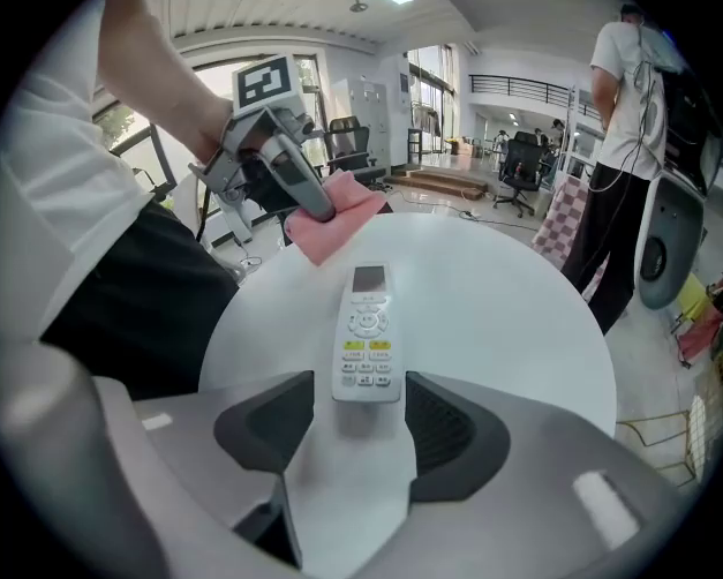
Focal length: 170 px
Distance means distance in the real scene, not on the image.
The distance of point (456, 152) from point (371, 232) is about 524.0 centimetres.
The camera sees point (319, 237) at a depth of 17.9 centimetres.
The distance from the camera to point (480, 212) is 190.6 centimetres.
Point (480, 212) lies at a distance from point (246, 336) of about 263.4 centimetres.
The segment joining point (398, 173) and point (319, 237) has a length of 387.8 centimetres.
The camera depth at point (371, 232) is 31.0 centimetres.
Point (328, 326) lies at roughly 18.2 centimetres from the camera.
